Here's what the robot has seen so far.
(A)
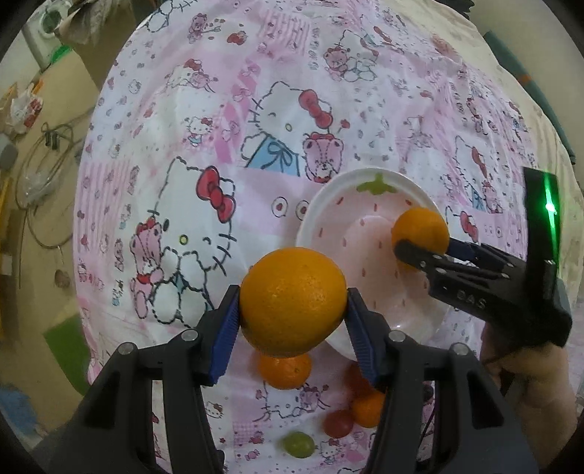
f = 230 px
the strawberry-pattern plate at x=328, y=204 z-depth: 207 millimetres.
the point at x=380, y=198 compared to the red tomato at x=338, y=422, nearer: The red tomato at x=338, y=422.
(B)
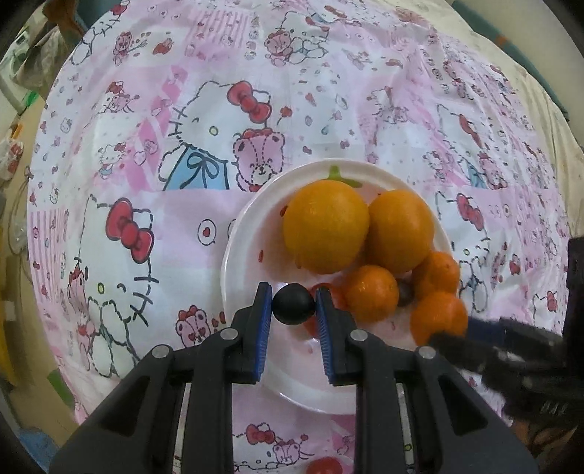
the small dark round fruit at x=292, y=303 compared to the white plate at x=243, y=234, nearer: The small dark round fruit.
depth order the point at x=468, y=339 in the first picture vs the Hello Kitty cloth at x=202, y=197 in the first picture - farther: The point at x=468, y=339 in the first picture.
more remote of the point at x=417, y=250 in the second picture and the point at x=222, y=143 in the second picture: The point at x=222, y=143 in the second picture.
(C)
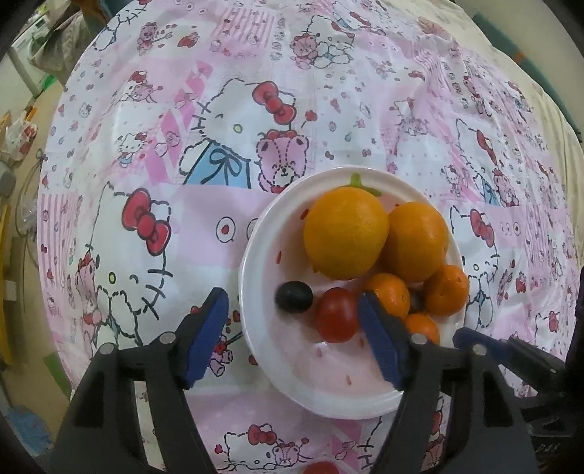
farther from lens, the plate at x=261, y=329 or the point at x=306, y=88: The point at x=306, y=88.
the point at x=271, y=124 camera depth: 185 millimetres.
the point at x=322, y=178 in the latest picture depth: 165 millimetres.
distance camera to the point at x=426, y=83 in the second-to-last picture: 257 millimetres.
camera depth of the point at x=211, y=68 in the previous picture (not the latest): 196 millimetres.
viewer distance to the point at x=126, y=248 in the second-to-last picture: 126 millimetres.
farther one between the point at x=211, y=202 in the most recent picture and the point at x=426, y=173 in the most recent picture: The point at x=426, y=173 in the most recent picture.
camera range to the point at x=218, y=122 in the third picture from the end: 191 millimetres.
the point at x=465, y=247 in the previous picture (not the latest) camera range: 187 millimetres.
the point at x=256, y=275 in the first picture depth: 102 millimetres.
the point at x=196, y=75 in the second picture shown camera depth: 189 millimetres.
